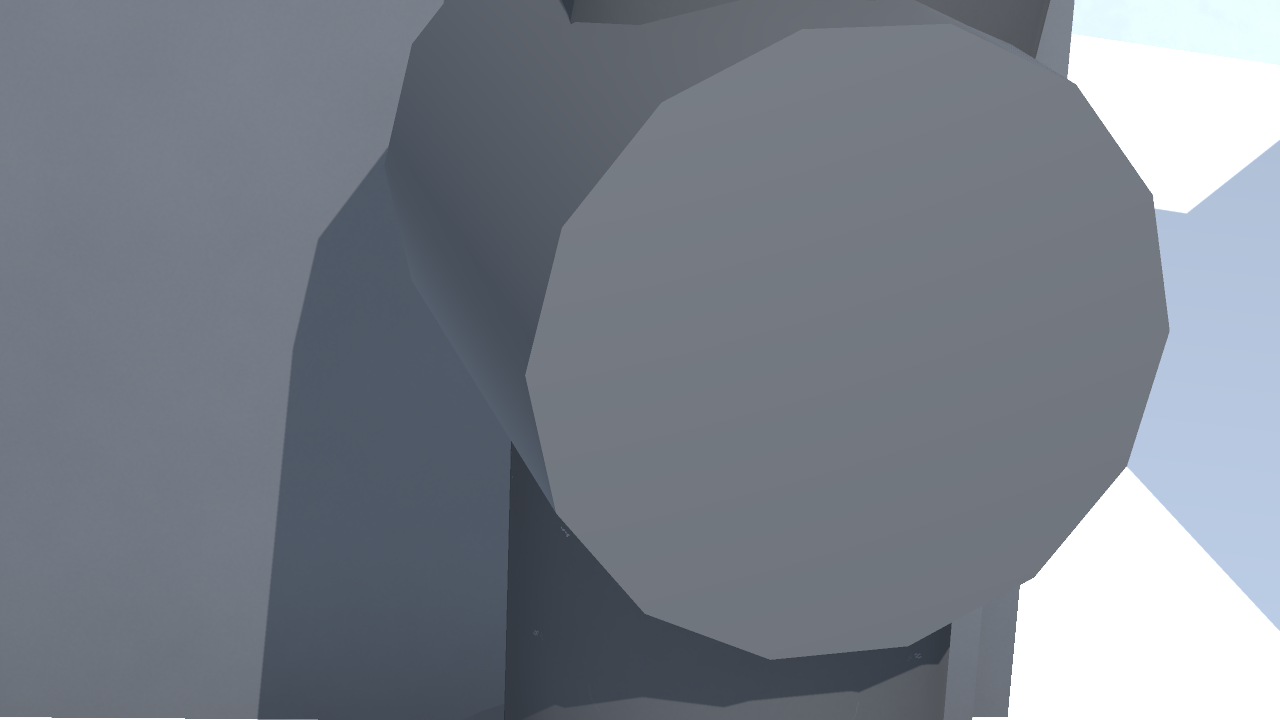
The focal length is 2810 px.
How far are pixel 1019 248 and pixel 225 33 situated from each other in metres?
0.202

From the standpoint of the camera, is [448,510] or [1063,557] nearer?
[448,510]

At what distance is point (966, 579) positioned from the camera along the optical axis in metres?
0.428

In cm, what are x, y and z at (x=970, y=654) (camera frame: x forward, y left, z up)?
(60.8, -7.2, -6.4)

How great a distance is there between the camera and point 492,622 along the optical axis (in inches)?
23.58

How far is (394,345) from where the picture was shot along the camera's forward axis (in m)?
0.576

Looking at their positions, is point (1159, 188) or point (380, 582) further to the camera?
point (1159, 188)

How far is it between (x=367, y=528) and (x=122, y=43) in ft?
0.373

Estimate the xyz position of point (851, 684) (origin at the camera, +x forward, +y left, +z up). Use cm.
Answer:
(44.9, -3.4, -5.2)

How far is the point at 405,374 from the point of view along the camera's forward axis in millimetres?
579

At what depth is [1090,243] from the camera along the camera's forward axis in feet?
1.359

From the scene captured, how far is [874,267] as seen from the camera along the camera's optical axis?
0.406 m

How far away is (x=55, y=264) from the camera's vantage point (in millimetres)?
566

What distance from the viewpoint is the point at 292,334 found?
0.574m

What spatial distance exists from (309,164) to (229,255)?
25mm

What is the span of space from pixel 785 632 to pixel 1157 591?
0.925 feet

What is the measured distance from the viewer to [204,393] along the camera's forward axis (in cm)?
57.7

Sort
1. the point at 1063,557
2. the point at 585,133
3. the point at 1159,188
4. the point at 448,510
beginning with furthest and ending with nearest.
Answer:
the point at 1159,188 → the point at 1063,557 → the point at 448,510 → the point at 585,133

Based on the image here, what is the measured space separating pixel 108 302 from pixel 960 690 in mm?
200

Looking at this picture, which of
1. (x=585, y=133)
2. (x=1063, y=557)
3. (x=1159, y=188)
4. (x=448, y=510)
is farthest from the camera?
(x=1159, y=188)

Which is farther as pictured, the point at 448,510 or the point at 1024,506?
the point at 448,510

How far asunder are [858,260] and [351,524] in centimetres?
21.2

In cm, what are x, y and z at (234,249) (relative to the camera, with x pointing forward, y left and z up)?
(56.7, 8.2, 2.2)
